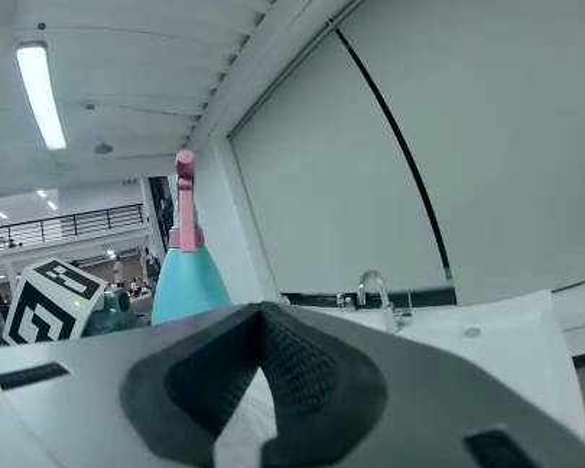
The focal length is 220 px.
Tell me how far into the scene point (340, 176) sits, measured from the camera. Approximately 163.4 centimeters
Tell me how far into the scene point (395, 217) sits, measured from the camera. Approximately 144.3 centimeters
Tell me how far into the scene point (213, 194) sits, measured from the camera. Approximately 271.5 centimeters
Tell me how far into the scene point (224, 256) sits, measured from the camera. Approximately 292.8 centimeters
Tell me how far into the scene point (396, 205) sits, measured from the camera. Approximately 141.5 centimeters
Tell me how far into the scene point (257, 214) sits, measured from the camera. Approximately 248.1 centimeters
